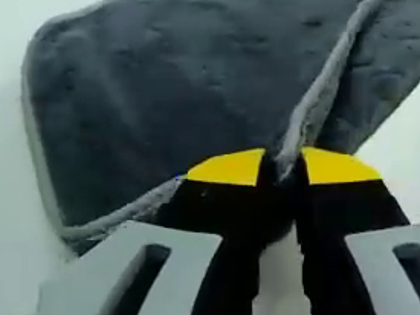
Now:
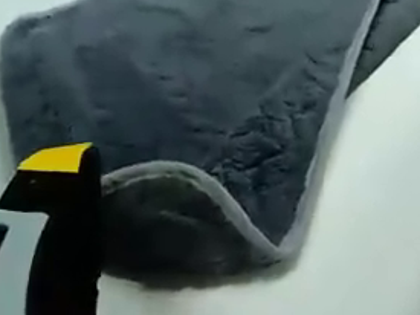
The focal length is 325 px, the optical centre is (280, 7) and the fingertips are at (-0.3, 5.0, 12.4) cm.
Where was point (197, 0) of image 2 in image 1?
out of view
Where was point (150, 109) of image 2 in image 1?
[201, 116]
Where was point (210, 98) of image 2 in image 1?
[266, 100]
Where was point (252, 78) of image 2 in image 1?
[309, 75]
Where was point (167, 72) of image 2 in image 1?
[215, 74]
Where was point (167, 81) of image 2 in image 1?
[216, 84]
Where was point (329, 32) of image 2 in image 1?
[383, 20]
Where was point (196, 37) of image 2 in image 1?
[244, 34]
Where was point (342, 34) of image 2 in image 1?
[399, 22]
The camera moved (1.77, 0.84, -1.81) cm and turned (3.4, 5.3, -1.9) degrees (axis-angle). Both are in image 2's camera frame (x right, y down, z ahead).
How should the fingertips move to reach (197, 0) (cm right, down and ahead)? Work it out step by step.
In image 1: out of view, so can't triangulate
Depth by eye ≈ 31.6 cm
Right of the camera = (x − centre x) × depth / focal length = (197 − 280) × 31.6 / 325 = -8.1 cm
Down from the camera = (y − centre y) × depth / focal length = (0 − 7) × 31.6 / 325 = -0.7 cm
From the fingertips = (right, down, depth) − fingertips = (-8.1, -0.7, 31.6) − (-0.3, 5.0, 12.4) = (-7.8, -5.7, 19.2) cm
Is that point where the fingertips would close? no
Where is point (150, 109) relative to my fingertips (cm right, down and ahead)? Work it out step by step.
In image 1: (201, 116)
Lens distortion: too large to triangulate
Depth by eye ≈ 18.7 cm
Right of the camera ≈ -8.2 cm
Down from the camera ≈ 6.4 cm
From the fingertips = (right, down, depth) − fingertips = (-8.2, 6.4, 18.7) − (-0.3, 5.0, 12.4) = (-7.9, 1.4, 6.3) cm
Is that point where the fingertips would close? no
